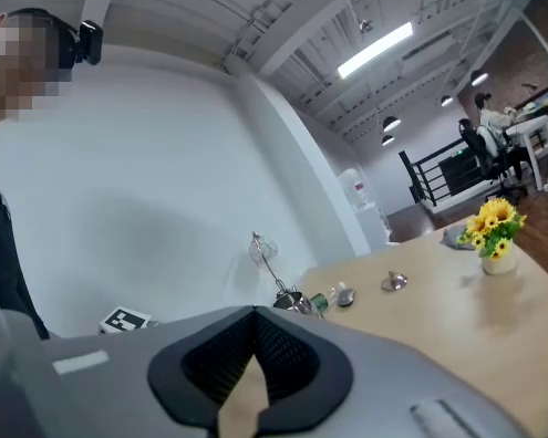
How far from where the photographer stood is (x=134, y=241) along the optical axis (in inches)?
18.83

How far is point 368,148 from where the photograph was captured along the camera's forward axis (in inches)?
194.24

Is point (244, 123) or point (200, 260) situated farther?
point (244, 123)

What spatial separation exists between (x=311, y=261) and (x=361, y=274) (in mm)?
515

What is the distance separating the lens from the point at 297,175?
4.305 feet

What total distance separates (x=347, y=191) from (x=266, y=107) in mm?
1201

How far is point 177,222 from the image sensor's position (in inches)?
24.71

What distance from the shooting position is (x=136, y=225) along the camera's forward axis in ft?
1.653

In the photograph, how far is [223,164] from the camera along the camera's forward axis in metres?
0.950

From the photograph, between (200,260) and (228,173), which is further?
(228,173)

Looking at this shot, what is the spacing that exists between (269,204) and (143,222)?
29.70 inches

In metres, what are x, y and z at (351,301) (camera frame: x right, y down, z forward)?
(0.284, 0.291, 0.541)

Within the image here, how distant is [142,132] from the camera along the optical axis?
25.17 inches

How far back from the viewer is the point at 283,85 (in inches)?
88.25

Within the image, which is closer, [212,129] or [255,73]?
[212,129]

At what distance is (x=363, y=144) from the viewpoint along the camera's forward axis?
4.978 meters

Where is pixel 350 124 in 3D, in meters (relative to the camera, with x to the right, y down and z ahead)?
(2.107, -2.574, 4.113)

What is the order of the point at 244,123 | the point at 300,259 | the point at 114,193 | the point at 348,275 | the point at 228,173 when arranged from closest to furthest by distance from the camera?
the point at 114,193 < the point at 348,275 < the point at 228,173 < the point at 300,259 < the point at 244,123

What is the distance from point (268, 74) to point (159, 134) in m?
1.489

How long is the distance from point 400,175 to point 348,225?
4.804 meters

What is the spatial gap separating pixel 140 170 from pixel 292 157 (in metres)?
1.055

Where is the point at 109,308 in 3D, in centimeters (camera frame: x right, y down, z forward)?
(-51.1, 27.7, 33.7)

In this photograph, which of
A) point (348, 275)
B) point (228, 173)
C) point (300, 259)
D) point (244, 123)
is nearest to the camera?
point (348, 275)
